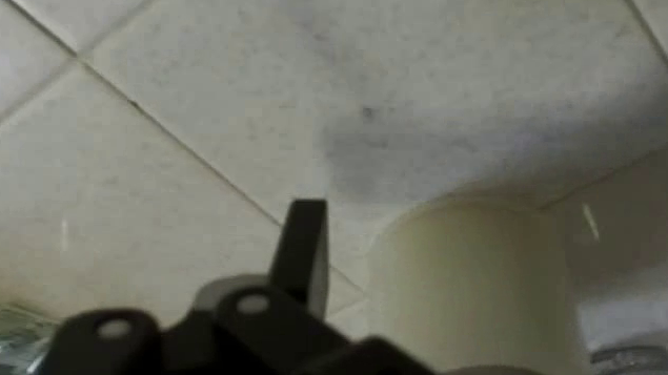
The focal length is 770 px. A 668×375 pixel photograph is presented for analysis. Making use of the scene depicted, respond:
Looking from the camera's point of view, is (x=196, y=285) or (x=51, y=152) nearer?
(x=51, y=152)

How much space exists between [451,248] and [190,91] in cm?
7.6

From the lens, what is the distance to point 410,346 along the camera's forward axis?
7.28 inches

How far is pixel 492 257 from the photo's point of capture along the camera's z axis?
194 millimetres

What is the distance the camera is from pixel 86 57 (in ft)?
0.594

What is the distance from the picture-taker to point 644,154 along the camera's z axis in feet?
0.640

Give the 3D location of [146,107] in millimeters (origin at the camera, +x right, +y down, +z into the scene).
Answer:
(-45, -20, 191)

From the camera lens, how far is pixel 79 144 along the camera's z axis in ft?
0.654

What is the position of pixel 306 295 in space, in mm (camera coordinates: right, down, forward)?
(-4, 18, 128)

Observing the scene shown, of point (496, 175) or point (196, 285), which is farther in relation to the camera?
point (196, 285)

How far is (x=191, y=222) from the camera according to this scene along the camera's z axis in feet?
0.714

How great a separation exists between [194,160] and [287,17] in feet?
0.164

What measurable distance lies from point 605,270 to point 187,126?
127 mm

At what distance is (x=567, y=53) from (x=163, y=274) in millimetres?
132

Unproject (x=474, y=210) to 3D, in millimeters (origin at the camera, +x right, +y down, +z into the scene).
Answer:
(38, 6, 206)

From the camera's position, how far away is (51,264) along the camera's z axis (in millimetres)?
231

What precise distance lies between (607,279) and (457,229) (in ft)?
0.193

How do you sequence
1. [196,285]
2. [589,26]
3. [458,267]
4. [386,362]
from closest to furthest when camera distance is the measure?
[386,362]
[589,26]
[458,267]
[196,285]

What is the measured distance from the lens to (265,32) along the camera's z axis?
0.175m

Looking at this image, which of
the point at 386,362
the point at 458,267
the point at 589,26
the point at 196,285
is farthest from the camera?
the point at 196,285

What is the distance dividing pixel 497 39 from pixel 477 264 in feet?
0.187

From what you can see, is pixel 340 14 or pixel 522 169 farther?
pixel 522 169

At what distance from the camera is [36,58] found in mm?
182
